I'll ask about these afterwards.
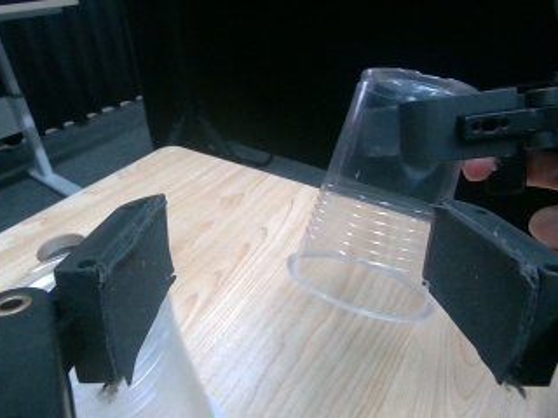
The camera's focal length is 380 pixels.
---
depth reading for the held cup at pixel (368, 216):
15.4 cm
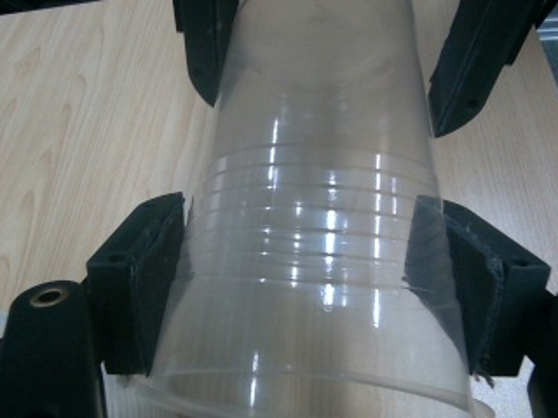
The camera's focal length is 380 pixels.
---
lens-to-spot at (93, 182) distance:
25.9 cm
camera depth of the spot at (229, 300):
6.4 cm
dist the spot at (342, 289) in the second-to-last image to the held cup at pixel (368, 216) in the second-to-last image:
3.3 cm
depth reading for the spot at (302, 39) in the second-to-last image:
107.4 cm
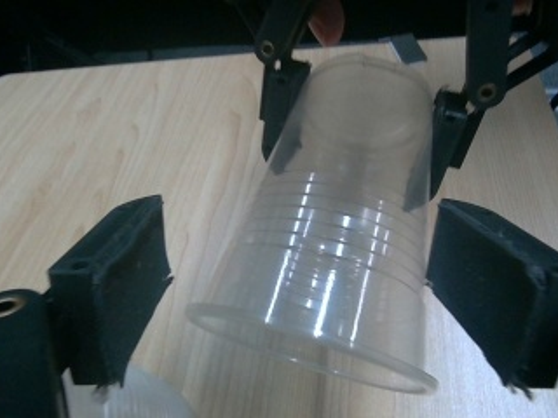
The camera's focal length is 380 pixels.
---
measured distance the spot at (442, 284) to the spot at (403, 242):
1.3 cm
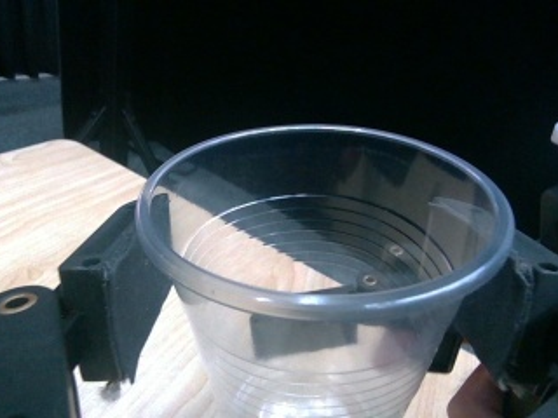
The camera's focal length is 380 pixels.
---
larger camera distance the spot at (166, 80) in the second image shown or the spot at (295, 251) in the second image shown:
the spot at (166, 80) in the second image shown
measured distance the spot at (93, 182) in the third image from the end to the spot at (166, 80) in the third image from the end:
10.0 cm
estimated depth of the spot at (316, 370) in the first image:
28.5 cm
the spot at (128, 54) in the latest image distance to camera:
125.7 cm
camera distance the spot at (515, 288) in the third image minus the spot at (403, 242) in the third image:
-2.6 cm
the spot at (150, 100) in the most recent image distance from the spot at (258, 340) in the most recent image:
139.9 cm
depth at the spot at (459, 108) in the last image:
82.0 cm
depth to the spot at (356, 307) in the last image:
5.9 cm
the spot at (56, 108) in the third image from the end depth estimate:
30.4 cm
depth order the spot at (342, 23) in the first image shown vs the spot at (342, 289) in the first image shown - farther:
the spot at (342, 23) in the first image shown
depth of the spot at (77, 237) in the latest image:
35.5 cm
